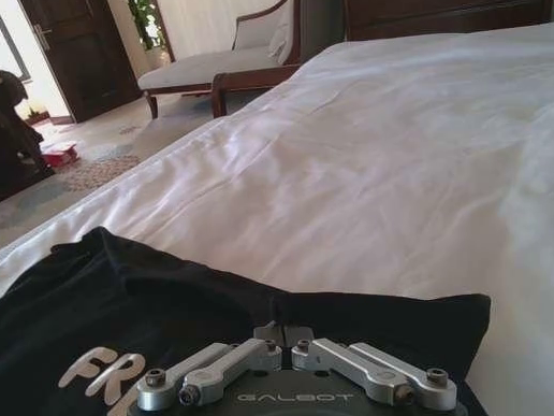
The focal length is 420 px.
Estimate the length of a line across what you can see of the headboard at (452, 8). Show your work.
True size ≈ 113.0 cm
Edge pixels: (346, 8), (551, 8)
Size in the image = 551 − 346 = 205 px
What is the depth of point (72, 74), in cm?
444.6
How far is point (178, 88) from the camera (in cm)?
358.2
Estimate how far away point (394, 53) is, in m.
1.09
